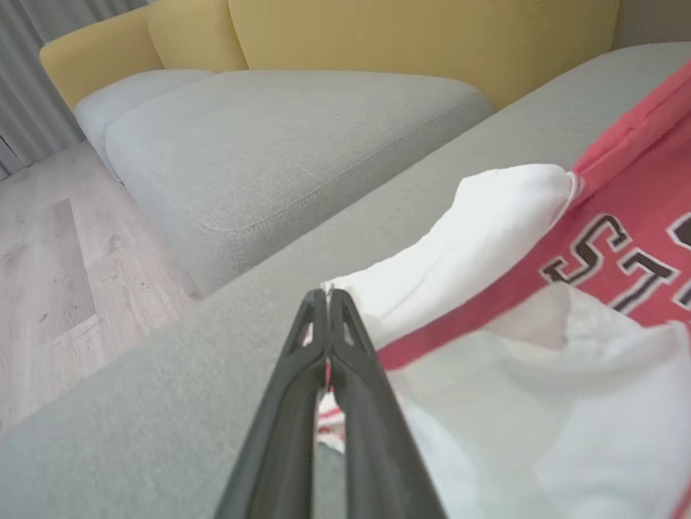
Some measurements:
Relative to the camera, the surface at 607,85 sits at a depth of 40 cm.
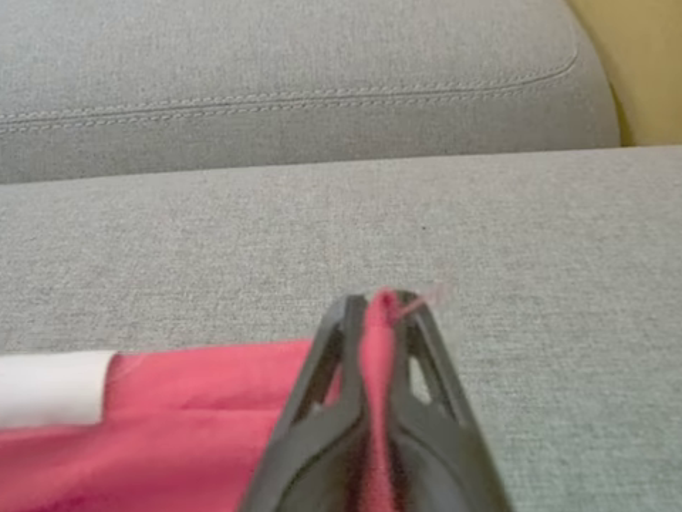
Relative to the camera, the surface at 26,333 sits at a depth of 20 cm.
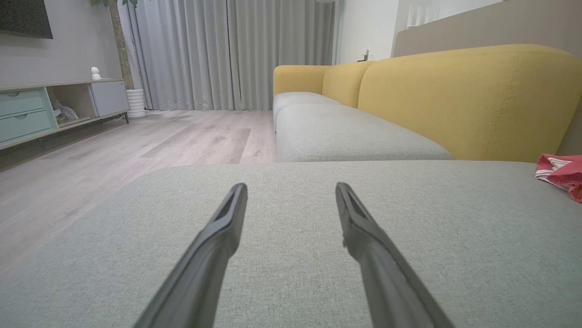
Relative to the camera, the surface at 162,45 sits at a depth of 323 cm.
